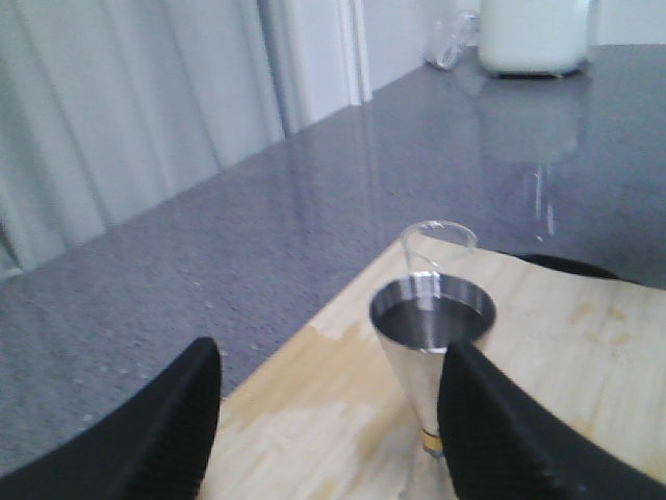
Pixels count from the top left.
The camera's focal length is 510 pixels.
Relative to the end effector, the jigger falls on the right.
The forward distance from the fingertips along the tool axis to the jigger is 9 cm.
